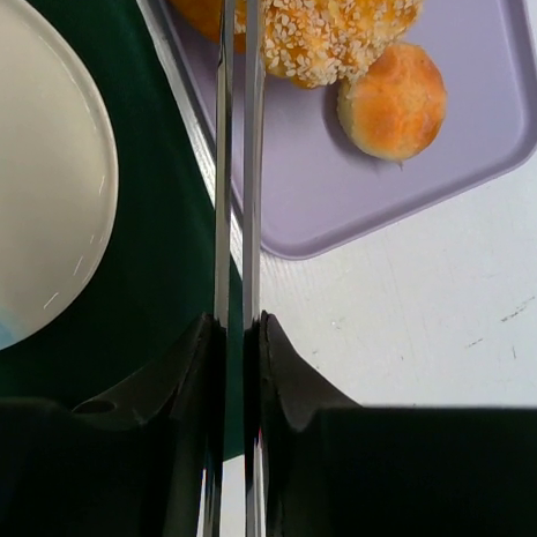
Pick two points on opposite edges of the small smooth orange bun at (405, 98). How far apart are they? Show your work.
True span ≈ 6.2 cm
Endpoints: (353, 140), (439, 72)
Span in pixels = √((439 - 353)² + (140 - 72)²) = 110 px
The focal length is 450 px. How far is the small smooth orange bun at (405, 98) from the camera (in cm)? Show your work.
Distance = focal length × true span / span in pixels = 450 × 6.2 / 110 = 25.4 cm
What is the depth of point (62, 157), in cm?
24.2
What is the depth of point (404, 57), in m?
0.252
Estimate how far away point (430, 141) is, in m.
0.268
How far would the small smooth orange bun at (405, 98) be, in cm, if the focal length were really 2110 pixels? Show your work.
Distance = focal length × true span / span in pixels = 2110 × 6.2 / 110 = 118.9 cm
